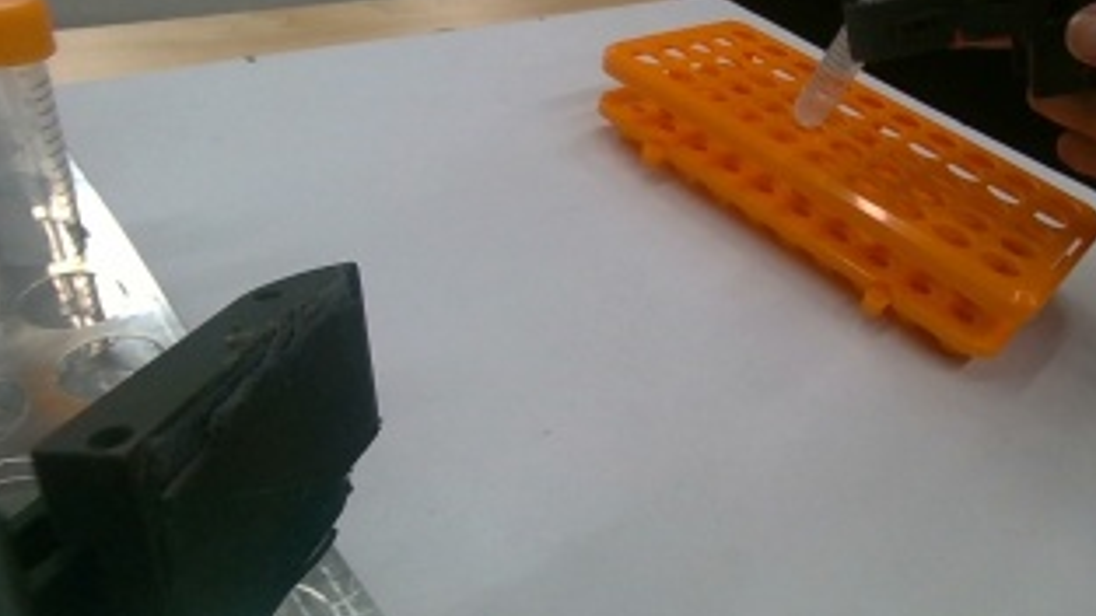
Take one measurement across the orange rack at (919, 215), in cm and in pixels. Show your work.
Real size ≈ 23.7 cm
Edges: (608, 55), (1047, 296)
Size in the image = √((1047 - 608)² + (296 - 55)²) = 501 px
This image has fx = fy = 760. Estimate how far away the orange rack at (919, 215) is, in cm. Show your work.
Distance = focal length × real size / size in the image = 760 × 23.7 / 501 = 36.0 cm
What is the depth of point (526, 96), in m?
0.438
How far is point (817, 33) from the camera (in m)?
1.304
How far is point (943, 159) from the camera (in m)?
0.382
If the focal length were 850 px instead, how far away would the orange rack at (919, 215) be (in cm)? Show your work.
Distance = focal length × real size / size in the image = 850 × 23.7 / 501 = 40.2 cm
